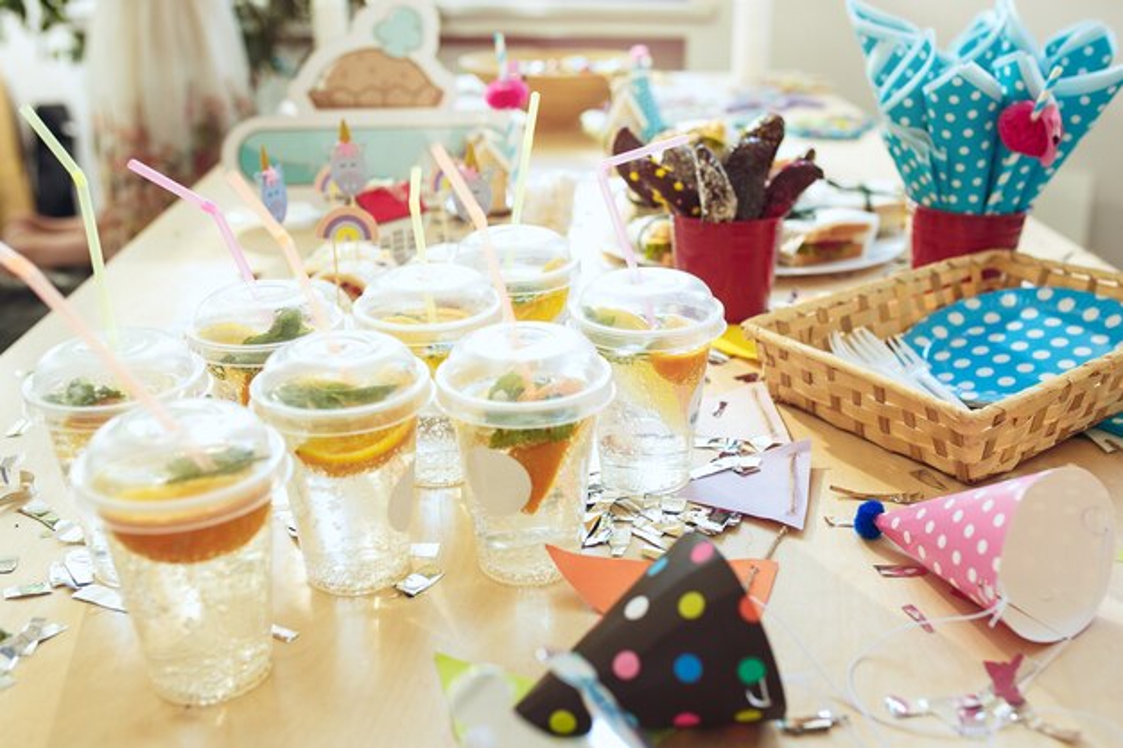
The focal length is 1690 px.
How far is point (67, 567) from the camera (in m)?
0.918
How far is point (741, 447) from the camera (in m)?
1.039
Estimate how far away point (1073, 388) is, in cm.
98.3
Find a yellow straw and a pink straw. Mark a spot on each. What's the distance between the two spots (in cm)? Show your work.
Yellow straw: pixel (85, 212), depth ≈ 88.4 cm
Pink straw: pixel (476, 223), depth ≈ 91.3 cm
Offset in the image plane ≈ 20.3 cm
Depth offset = 91.3 - 88.4 = 2.9 cm
Distance = sqrt(offset in the image plane^2 + depth offset^2) = sqrt(20.3^2 + 2.9^2) = 20.5 cm
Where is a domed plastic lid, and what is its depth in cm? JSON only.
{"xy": [180, 467], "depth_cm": 77.8}
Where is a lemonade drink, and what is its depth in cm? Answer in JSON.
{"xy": [191, 540], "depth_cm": 77.7}
